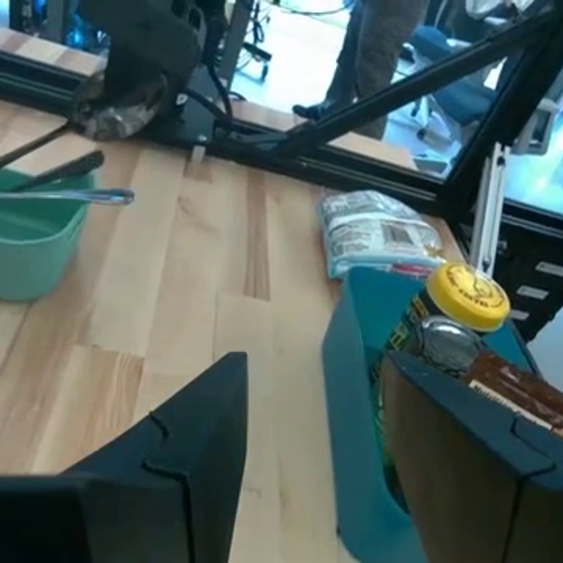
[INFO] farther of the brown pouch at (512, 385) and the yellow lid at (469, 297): the yellow lid
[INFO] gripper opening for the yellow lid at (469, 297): 4.7 centimeters
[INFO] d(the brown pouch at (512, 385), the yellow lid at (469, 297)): 6.7 centimeters
